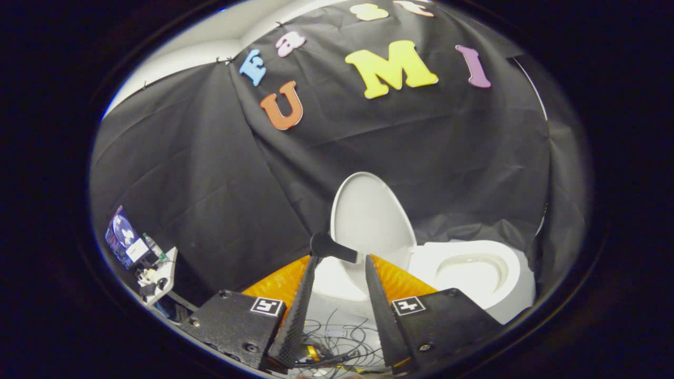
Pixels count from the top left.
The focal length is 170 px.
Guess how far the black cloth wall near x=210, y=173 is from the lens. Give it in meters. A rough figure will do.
About 0.92 m from the camera.

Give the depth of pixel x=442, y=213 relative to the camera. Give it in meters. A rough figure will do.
Somewhere near 1.06 m.

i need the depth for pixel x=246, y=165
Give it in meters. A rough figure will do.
1.11 m, roughly.

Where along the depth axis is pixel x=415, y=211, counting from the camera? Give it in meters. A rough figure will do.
About 1.14 m from the camera.

